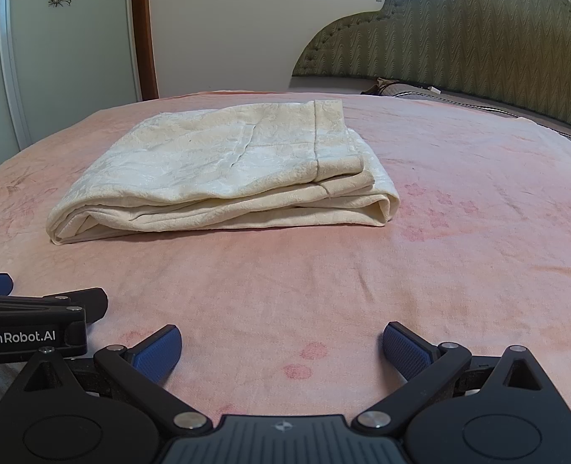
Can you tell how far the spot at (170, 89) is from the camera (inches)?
59.4 inches
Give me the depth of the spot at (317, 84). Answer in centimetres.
137.4 centimetres
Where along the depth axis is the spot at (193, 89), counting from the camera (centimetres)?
149.4 centimetres
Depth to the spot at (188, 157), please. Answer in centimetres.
29.9 centimetres
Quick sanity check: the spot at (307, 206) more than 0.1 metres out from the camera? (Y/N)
Y
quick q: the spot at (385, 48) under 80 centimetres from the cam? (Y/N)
N
